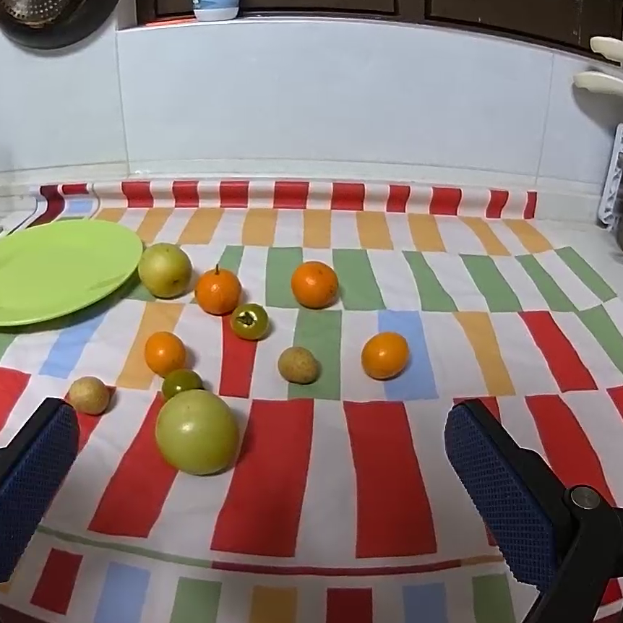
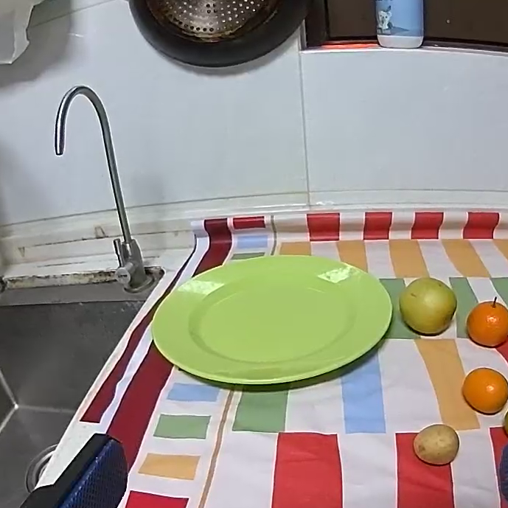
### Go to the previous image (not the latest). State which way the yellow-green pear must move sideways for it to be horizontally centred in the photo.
right

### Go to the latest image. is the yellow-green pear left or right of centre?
right

